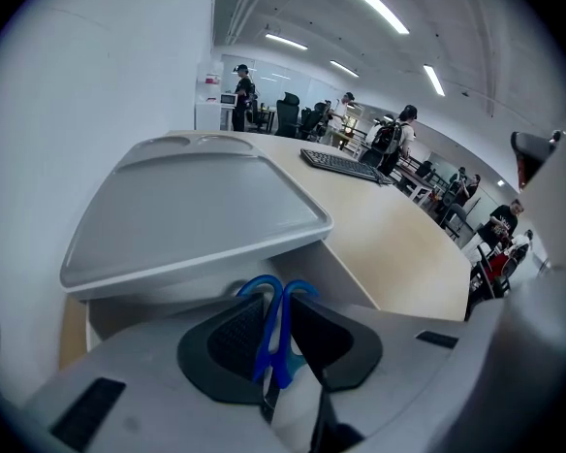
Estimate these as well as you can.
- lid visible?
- yes
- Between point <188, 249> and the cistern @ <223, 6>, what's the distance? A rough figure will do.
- This photo doesn't show any cistern.
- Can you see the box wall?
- yes
